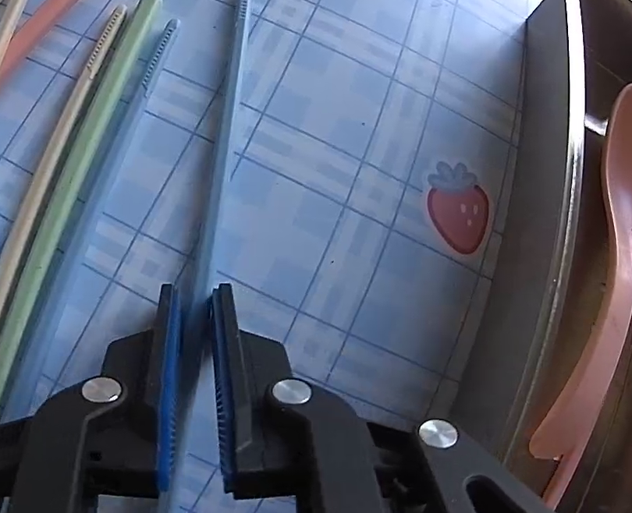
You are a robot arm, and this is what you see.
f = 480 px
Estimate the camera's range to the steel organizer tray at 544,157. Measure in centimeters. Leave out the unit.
14.2
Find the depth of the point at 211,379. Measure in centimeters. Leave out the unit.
13.1
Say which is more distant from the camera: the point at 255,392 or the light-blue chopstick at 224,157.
light-blue chopstick at 224,157
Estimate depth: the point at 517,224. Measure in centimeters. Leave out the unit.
15.0
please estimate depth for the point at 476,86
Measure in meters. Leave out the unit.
0.169
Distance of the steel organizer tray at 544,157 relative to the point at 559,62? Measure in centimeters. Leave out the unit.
3.6
